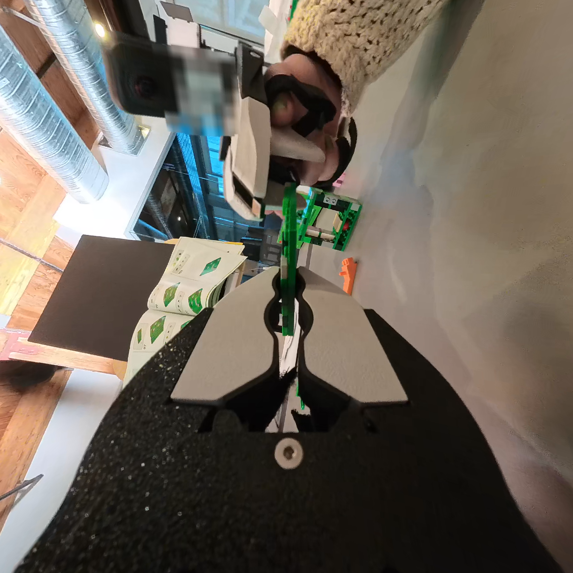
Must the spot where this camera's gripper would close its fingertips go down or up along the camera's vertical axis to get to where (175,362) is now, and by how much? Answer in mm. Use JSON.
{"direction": "down", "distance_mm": 32}

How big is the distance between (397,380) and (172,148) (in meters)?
5.141

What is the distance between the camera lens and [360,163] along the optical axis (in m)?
0.344

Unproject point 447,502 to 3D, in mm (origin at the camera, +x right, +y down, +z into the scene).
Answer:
(29, 39, 43)

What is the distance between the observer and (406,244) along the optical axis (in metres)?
0.185

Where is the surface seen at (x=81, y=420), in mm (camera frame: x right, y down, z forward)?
(-2723, 1776, 3190)

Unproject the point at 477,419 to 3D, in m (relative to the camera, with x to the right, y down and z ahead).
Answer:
(0.081, 0.057, 0.102)

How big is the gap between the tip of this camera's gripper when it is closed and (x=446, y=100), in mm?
174

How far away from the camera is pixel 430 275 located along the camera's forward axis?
15.0 centimetres

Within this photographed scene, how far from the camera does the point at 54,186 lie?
2.708 metres

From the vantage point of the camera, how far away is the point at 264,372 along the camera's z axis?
70mm

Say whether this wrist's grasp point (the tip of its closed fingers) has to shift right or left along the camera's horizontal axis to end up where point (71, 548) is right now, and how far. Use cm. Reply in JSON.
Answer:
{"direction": "left", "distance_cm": 3.5}

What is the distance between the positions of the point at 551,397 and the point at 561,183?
0.258 ft

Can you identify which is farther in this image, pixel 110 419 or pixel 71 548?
pixel 110 419

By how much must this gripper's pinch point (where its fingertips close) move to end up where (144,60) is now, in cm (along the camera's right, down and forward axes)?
(-9.9, -14.8, 2.3)

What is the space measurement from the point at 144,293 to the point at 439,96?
1.994 feet

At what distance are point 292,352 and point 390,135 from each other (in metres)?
0.397

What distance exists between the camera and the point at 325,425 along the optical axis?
23.6 centimetres

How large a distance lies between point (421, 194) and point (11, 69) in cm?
286.1

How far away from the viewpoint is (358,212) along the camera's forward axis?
300mm

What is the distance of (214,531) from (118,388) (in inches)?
168.66

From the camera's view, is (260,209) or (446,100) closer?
(260,209)

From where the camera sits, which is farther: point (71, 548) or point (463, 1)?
point (463, 1)

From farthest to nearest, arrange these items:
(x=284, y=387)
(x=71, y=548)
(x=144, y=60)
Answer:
(x=284, y=387), (x=144, y=60), (x=71, y=548)

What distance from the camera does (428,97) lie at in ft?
0.661

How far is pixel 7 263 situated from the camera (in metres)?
2.394

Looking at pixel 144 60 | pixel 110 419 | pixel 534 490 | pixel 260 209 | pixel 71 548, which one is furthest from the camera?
pixel 144 60
